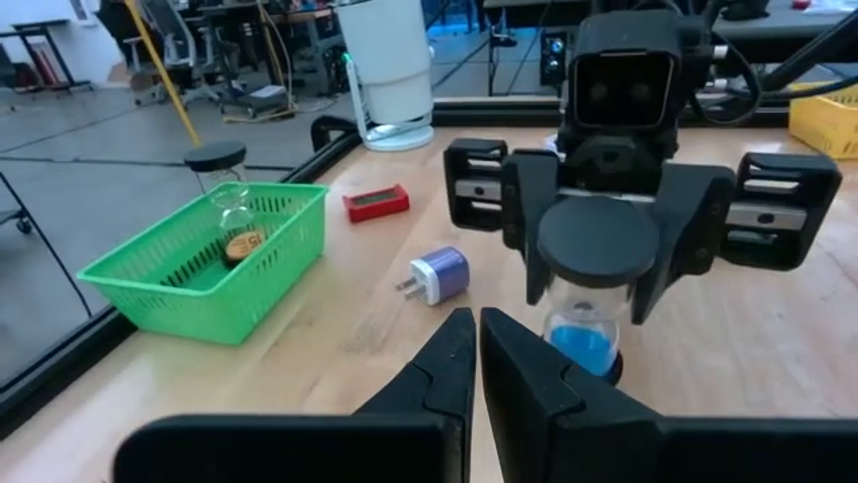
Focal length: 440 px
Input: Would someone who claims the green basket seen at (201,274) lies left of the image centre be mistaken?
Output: no
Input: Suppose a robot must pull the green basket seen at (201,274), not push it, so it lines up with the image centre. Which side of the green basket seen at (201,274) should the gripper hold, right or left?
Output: right
